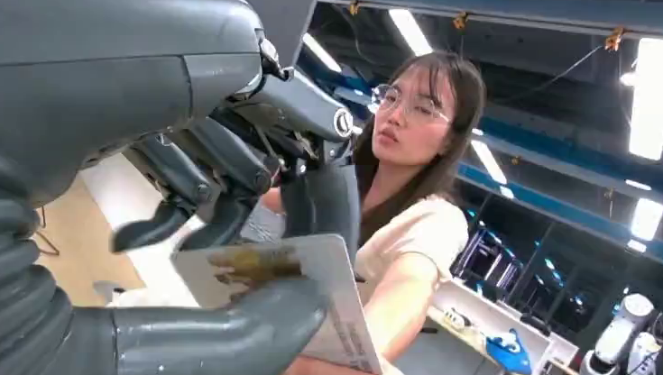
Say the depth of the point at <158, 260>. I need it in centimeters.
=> ~69.0 centimeters
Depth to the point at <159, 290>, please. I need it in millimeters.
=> ~645 millimeters
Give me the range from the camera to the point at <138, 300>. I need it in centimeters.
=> ~57.7 centimeters
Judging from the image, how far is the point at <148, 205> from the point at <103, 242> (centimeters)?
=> ~11.3 centimeters
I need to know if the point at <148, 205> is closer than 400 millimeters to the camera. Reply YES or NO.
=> NO
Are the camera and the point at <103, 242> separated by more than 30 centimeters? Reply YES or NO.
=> YES
